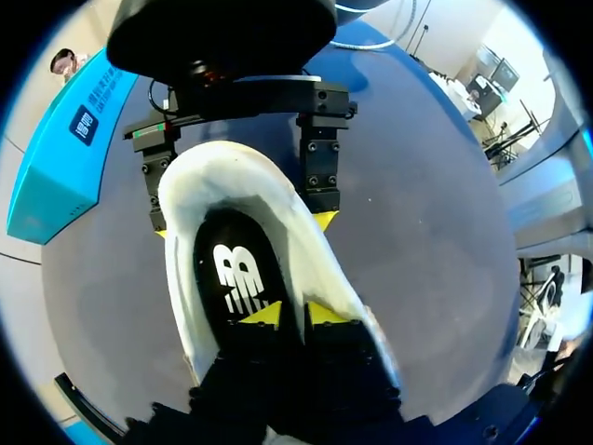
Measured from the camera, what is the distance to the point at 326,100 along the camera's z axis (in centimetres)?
8.5

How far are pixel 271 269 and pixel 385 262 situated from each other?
0.11 metres

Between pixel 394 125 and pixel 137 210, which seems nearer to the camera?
pixel 137 210

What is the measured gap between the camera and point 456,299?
16.1 centimetres

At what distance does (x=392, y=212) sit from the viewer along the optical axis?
0.18 metres

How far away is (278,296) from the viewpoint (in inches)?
5.11

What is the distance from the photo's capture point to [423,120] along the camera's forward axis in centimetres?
22.1

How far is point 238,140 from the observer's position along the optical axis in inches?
7.66

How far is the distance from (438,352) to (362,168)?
232 mm

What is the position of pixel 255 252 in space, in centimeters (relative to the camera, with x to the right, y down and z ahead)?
(-2.7, 2.0, 12.9)

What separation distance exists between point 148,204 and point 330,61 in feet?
1.10

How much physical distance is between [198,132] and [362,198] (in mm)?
199

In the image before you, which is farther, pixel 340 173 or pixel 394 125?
pixel 394 125

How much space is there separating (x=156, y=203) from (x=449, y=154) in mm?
336

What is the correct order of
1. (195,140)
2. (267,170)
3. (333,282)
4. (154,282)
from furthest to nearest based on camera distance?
(195,140) > (154,282) > (333,282) > (267,170)

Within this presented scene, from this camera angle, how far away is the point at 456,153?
8.33 inches

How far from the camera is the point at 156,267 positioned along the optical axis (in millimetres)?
157

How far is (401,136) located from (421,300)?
195 mm

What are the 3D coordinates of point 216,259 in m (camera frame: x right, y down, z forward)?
(-0.050, 0.023, 0.115)

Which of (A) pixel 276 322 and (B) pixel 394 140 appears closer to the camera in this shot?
(A) pixel 276 322

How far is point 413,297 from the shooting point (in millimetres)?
161

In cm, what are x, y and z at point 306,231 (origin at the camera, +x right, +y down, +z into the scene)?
(0.4, 0.4, 8.3)

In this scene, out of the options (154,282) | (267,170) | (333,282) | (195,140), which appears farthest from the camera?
(195,140)
